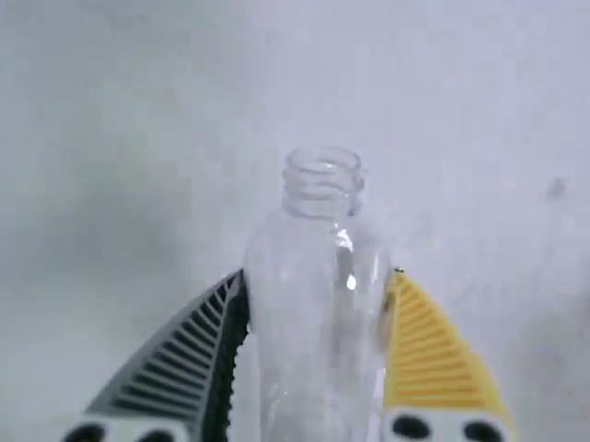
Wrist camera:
Q1. Camera-to-pixel (x=483, y=199) range?
A1. ~23.8cm.

Q2. Camera-to-pixel (x=181, y=27) range?
A2. ~22.8cm.

Q3. Camera-to-pixel (x=147, y=305) range?
A3. ~25.4cm.

Q4. Camera-to-pixel (x=112, y=234) range?
A4. ~24.8cm.

Q5. Camera-to-pixel (x=360, y=70) range?
A5. ~22.8cm.

Q6. Camera-to-pixel (x=74, y=125) range?
A6. ~23.9cm.

Q7. For this image, determine the depth of pixel (x=395, y=308).
A7. ~11.5cm.

